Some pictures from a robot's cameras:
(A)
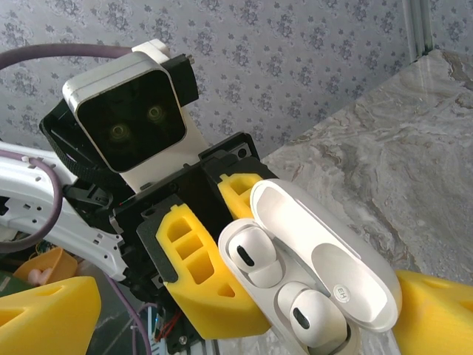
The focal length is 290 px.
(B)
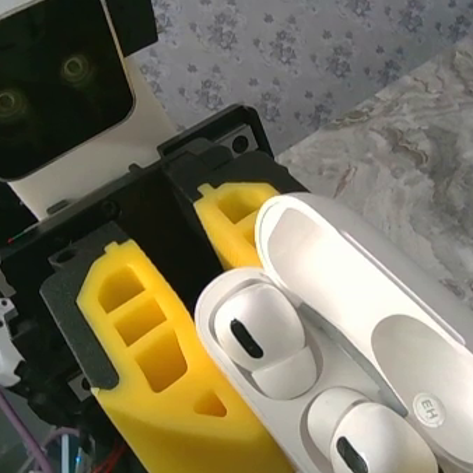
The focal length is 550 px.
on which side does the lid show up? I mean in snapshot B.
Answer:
Right.
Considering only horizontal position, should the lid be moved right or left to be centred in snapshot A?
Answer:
Left.
